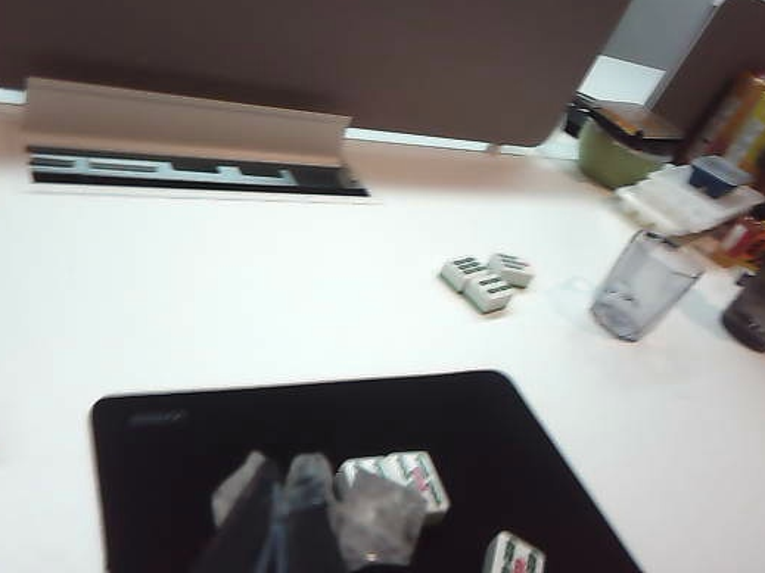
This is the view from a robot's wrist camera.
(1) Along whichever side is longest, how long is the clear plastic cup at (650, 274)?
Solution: about 4.7 in
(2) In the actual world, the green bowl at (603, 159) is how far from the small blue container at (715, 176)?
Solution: about 6.5 in
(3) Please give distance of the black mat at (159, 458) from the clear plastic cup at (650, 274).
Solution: about 20.7 in
